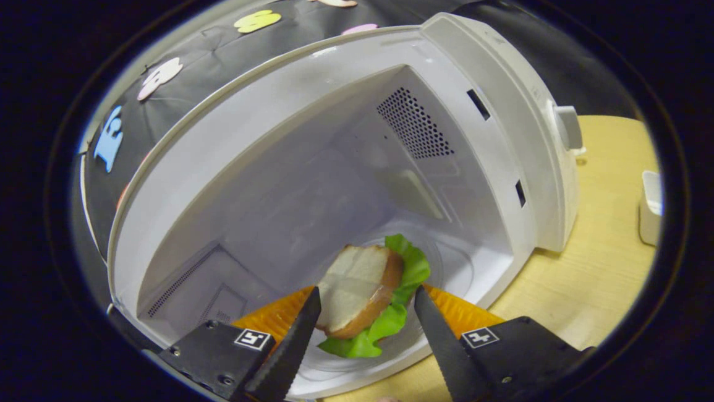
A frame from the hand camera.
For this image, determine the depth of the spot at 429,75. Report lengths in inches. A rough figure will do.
I'd estimate 3 inches.

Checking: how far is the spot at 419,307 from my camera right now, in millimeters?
Estimated at 123 millimeters.

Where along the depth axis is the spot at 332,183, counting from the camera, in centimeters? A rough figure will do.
Looks like 32 centimeters.

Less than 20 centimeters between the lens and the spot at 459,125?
yes

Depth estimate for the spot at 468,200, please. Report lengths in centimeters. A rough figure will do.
Depth: 14 centimeters.

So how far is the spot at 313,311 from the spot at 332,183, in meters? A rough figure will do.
The distance is about 0.23 meters.

